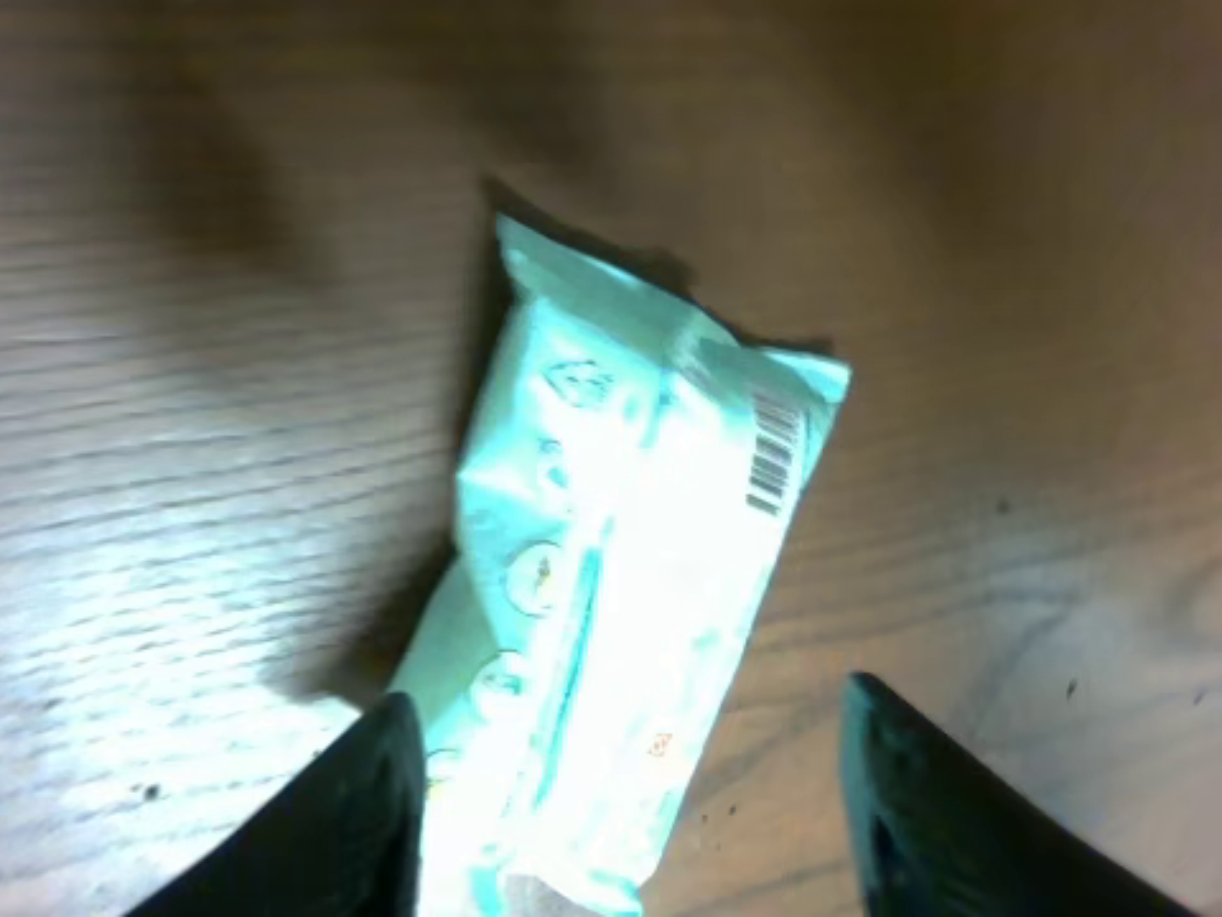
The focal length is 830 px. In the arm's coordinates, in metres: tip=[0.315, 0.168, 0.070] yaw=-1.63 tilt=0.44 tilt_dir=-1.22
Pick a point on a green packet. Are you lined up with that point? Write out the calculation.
Green packet: pixel (650, 424)
Spot straight below the gripper: (491, 587)
Offset right in the image ≈ 0.028 m
Offset up in the image ≈ 0.027 m
Image right, in the arm's axes = (cos(yaw), sin(yaw)) = (cos(-1.63), sin(-1.63)) = (-0.059, -0.998)
Image up, in the arm's axes = (-sin(yaw), cos(yaw)) = (0.998, -0.059)
Move = offset right · image right + offset up · image up = 0.028 · (-0.059, -0.998) + 0.027 · (0.998, -0.059) = (0.025, -0.030) m
New position = tip + move = (0.315, 0.168) + (0.025, -0.030) = (0.340, 0.138) m
Length of the move = √(0.025² + (-0.030)²) = 0.039 m
Lined up (within 0.02 m)? 0.039 ≥ 0.02, so no
